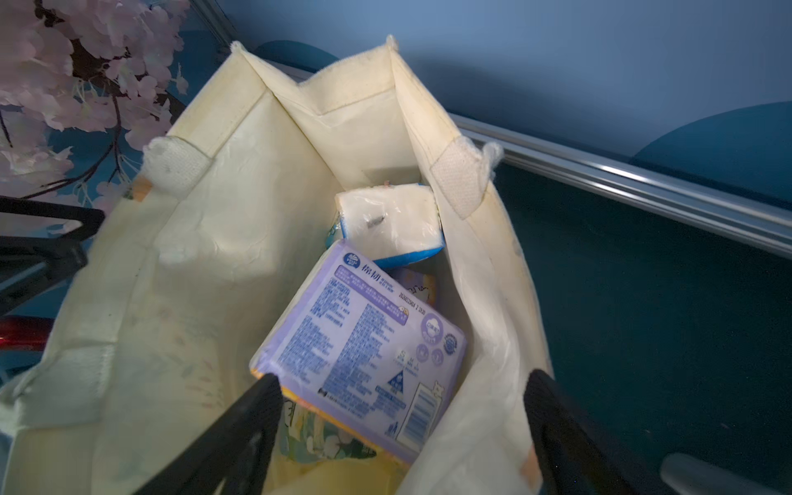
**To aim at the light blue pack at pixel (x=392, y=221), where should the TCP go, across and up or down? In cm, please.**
0.8 cm left, 0.2 cm up.

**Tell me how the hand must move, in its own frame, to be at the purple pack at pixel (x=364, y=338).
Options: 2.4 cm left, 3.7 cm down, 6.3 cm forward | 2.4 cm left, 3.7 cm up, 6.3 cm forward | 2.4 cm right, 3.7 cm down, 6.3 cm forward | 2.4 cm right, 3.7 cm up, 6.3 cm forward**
2.4 cm left, 3.7 cm down, 6.3 cm forward

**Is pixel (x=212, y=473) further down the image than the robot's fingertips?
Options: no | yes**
yes

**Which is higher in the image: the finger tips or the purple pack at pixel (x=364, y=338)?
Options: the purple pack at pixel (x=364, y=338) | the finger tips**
the purple pack at pixel (x=364, y=338)

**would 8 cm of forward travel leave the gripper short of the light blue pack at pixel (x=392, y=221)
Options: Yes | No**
Yes

